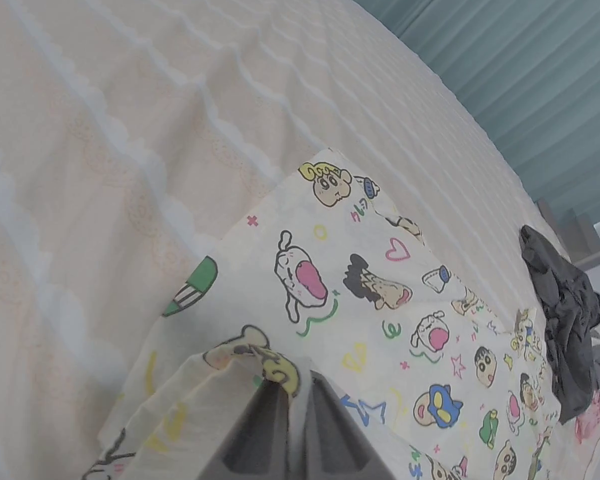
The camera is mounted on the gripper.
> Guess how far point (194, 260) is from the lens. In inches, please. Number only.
5.2
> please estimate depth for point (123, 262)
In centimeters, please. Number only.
11.1
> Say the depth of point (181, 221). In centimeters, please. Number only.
13.7
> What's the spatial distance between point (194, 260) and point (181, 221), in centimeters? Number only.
2.4
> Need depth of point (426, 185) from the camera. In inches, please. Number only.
12.9
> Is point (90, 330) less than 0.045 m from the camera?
No.
